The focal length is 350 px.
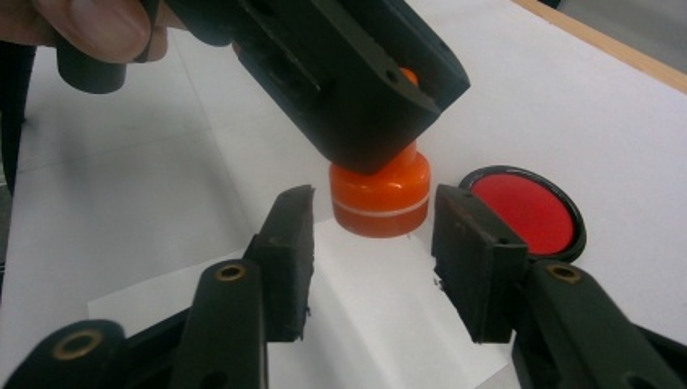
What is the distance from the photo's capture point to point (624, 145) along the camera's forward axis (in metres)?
0.256

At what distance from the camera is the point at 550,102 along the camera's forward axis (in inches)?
11.22

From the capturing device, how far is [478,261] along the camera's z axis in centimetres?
7.5

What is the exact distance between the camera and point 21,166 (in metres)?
0.195

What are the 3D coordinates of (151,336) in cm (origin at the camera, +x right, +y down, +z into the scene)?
(-3.4, 2.5, 6.2)

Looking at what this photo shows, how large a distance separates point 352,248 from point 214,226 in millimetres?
71

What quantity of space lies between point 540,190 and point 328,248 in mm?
126

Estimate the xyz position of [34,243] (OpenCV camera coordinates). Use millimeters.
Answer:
(-146, 24, 166)

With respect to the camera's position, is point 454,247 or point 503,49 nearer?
point 454,247

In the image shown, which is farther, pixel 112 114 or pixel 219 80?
pixel 219 80

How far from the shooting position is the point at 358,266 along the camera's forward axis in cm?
17.2

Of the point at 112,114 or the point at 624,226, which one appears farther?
the point at 112,114

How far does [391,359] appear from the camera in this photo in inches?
5.71

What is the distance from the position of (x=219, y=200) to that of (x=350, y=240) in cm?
7.5

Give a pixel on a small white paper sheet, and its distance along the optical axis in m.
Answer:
(357, 323), 0.154 m

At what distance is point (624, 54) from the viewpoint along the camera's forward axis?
0.409m

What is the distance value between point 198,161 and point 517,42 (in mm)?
326

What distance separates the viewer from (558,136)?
25.5cm
